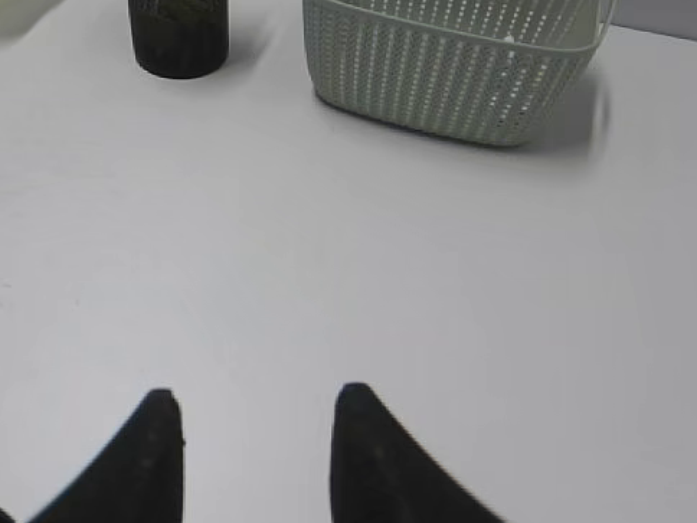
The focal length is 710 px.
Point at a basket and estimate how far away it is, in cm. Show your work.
Pixel: (460, 49)
Endpoints: (307, 62), (588, 62)
Size in the image = 588 − 307 = 281 px
True size ≈ 18.3 cm
Depth = focal length × true size ÷ size in the image = 710 × 18.3 ÷ 281 = 46.2 cm
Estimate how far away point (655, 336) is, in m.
0.406
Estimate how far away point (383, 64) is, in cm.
47.3
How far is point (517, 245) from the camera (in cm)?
44.7
